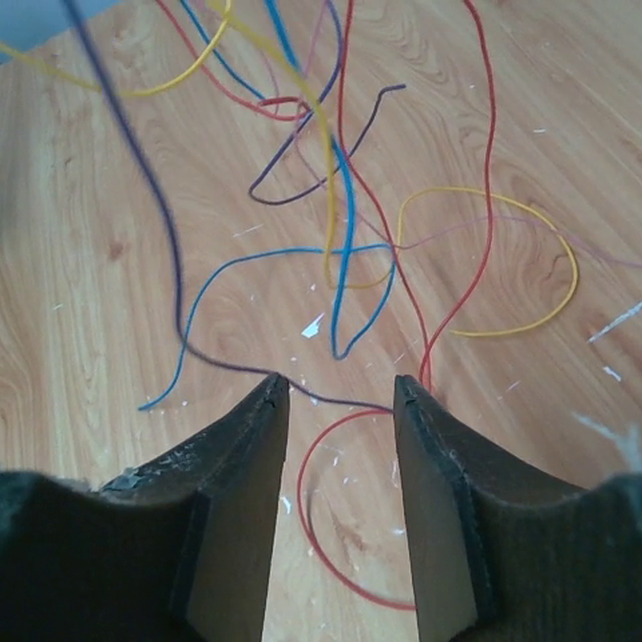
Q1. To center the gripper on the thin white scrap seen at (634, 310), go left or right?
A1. right

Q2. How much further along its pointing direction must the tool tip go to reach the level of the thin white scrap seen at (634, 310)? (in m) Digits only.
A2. 0.091

